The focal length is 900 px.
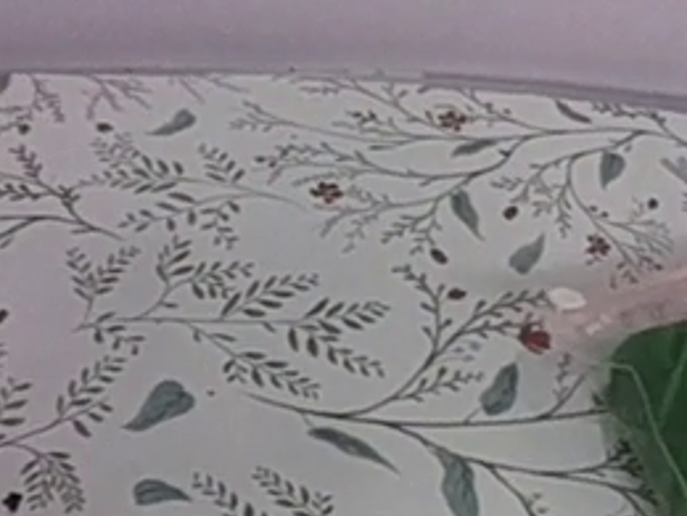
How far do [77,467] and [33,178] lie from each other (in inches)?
6.32

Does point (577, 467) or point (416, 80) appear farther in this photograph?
point (416, 80)

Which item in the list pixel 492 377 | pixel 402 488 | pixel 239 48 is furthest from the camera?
pixel 239 48

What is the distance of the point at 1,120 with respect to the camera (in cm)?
46.5

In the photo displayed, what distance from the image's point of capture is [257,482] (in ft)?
1.170

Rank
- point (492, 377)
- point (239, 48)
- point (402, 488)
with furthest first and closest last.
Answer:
point (239, 48) > point (492, 377) > point (402, 488)

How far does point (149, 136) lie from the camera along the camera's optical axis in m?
0.468

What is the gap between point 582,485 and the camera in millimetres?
370

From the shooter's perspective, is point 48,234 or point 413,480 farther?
point 48,234

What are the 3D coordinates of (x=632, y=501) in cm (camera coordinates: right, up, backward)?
(12.5, -10.6, -36.8)

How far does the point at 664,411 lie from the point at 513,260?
0.414 feet

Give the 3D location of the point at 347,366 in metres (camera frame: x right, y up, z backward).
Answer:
(0.002, -0.047, -0.395)

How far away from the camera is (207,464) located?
360mm

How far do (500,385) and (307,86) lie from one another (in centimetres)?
20.8

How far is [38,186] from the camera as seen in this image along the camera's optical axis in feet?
1.443

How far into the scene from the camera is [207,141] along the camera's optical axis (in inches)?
18.53

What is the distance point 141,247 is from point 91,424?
0.095 meters

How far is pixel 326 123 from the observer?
490 millimetres

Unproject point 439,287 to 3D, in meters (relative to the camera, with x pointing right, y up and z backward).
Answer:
(0.046, -0.014, -0.429)

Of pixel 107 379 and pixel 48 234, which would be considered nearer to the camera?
pixel 107 379

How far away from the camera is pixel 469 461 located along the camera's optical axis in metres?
0.372

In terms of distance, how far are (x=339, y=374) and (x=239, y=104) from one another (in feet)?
0.576

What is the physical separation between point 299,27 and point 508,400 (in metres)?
0.249
